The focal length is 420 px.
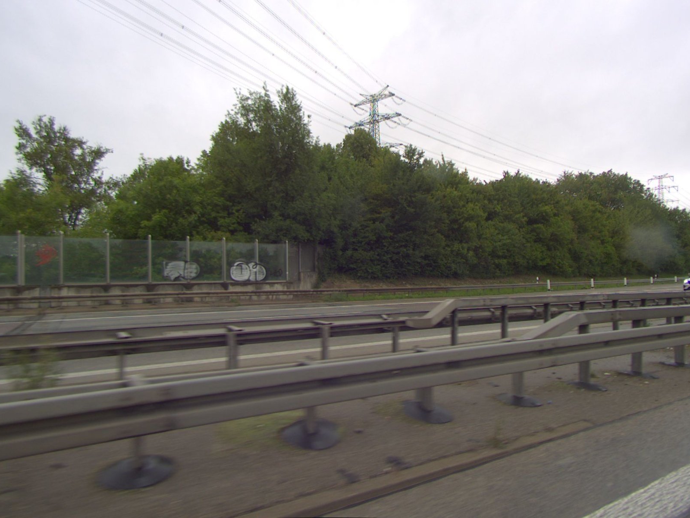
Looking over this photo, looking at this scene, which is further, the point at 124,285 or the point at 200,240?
the point at 200,240

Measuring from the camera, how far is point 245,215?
94.6 ft

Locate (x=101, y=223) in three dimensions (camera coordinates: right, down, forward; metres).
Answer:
(-15.36, -2.16, 26.35)

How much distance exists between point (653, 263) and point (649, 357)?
8418 cm

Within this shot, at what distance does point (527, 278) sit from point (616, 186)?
5208cm

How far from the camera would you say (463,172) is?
48865mm

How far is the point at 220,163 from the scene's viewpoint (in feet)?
92.4

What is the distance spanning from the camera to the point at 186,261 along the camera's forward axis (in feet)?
77.3

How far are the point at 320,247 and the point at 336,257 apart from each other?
4.95 feet

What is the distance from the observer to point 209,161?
2877 centimetres

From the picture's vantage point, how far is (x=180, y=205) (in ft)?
86.9

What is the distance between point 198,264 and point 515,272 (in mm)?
35339

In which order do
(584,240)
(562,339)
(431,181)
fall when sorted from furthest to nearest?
(584,240), (431,181), (562,339)

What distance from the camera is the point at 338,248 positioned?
1272 inches

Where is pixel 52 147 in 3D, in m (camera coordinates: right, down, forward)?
(-25.23, -9.24, 35.97)

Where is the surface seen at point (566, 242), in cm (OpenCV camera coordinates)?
(2839, -196, 5531)

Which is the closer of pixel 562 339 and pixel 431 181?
pixel 562 339

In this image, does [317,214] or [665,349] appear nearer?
[665,349]

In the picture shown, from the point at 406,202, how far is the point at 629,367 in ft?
94.9

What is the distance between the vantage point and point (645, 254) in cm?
7368

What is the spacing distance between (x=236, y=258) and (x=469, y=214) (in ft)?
80.5

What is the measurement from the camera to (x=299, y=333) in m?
6.33

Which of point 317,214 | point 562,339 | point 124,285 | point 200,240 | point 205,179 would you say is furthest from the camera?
point 317,214
